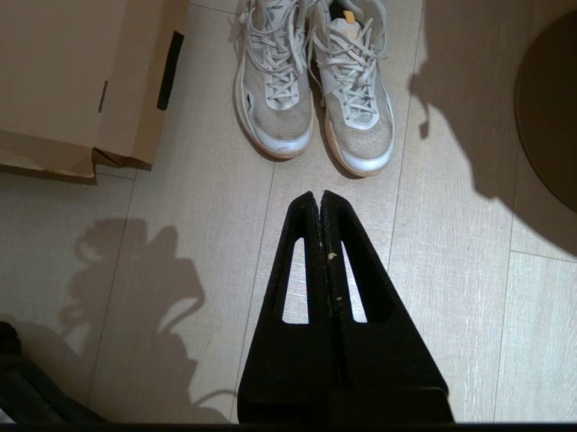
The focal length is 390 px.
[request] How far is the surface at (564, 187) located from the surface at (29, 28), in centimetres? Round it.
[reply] 82
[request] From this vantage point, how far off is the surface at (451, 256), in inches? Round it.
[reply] 24
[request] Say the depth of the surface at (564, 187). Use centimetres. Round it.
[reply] 65
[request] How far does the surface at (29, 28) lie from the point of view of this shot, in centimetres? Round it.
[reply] 45
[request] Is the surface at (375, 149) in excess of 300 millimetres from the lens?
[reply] yes
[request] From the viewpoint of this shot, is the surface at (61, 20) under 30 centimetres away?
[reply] no
